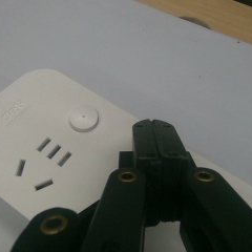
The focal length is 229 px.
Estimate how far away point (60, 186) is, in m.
0.10
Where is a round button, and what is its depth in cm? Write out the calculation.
Position in the image: (83, 119)
Opposite edges: (69, 118), (98, 118)
Apparent size = 98 - 69 = 29 px
True size ≈ 1.4 cm
Distance from the camera = focal length · true size / apparent size = 229 · 1.4 / 29 = 11.1 cm
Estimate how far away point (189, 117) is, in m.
0.16
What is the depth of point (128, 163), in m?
0.08
